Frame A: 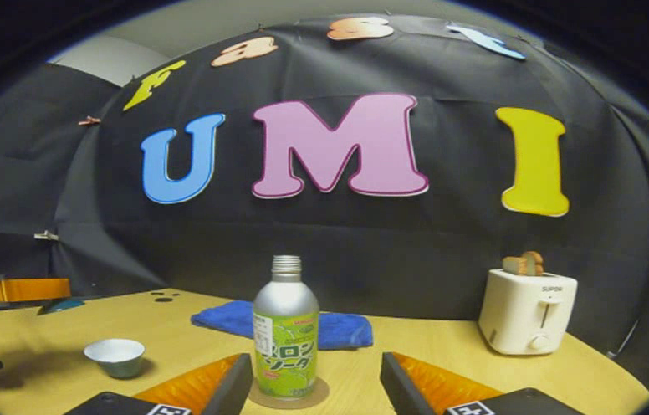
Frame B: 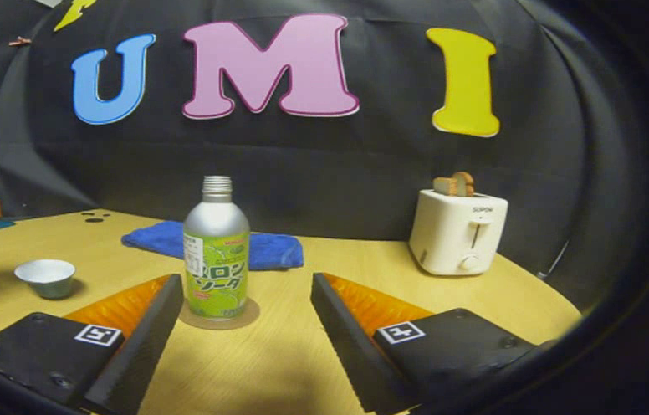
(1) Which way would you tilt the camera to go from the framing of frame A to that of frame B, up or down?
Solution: down
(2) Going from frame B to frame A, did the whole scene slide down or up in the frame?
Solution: down
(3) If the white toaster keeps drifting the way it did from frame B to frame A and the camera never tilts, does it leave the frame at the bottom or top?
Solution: bottom
